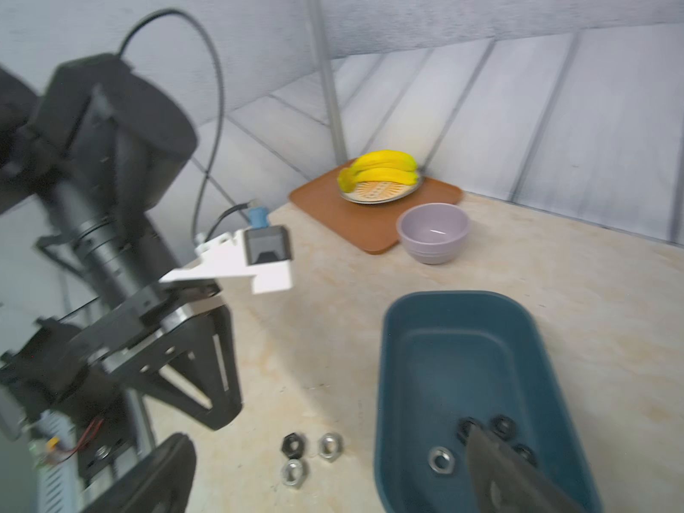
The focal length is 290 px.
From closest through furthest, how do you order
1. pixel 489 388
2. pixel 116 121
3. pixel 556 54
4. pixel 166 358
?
pixel 116 121
pixel 166 358
pixel 489 388
pixel 556 54

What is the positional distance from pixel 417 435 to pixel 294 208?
551mm

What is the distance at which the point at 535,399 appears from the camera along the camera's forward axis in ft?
0.974

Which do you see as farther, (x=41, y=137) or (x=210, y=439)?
(x=210, y=439)

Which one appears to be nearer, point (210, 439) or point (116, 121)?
point (116, 121)

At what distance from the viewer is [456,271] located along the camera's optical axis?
0.464 metres

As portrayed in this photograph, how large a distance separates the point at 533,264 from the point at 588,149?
0.683 feet

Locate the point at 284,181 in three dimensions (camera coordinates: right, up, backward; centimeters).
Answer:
(-16.7, 19.4, -82.1)

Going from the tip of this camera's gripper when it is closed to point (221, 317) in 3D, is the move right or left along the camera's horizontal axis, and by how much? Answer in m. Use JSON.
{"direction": "left", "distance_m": 0.090}

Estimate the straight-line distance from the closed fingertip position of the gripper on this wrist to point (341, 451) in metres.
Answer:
0.260

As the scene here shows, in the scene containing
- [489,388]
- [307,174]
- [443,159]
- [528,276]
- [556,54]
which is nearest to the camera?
[489,388]

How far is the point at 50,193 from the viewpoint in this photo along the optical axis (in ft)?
0.607

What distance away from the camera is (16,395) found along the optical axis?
0.306 metres

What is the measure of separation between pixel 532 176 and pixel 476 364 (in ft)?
1.261

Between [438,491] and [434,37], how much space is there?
0.695 m

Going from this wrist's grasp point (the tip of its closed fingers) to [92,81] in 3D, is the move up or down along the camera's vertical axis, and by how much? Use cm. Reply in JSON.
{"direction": "up", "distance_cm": 14.3}

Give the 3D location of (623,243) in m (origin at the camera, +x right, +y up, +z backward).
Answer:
(0.413, 0.017, -0.440)

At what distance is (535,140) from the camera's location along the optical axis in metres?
0.537

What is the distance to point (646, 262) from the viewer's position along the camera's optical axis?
40.8cm

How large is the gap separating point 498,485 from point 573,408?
12.16 inches

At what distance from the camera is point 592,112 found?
47.1 cm

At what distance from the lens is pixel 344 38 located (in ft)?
2.356

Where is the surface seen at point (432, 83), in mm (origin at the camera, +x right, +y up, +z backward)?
(188, 335, -628)

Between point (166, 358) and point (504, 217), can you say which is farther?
point (504, 217)

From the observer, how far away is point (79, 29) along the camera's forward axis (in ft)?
1.559

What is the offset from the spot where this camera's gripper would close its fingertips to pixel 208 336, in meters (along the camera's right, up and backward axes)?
(-0.089, 0.005, -0.098)

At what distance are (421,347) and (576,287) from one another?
227 mm
